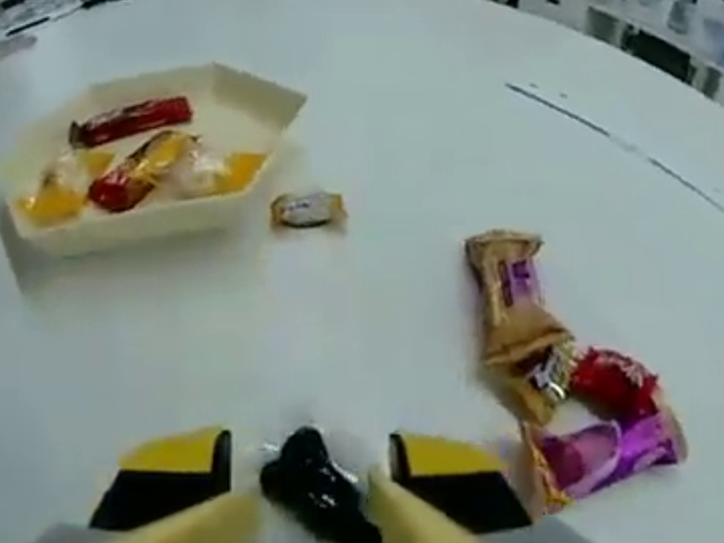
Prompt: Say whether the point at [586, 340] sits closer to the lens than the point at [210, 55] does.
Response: Yep.

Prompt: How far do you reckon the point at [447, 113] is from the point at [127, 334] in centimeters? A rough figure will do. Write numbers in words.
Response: Thirty centimetres.

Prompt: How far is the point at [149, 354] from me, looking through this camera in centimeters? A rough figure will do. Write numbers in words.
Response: Sixteen centimetres.

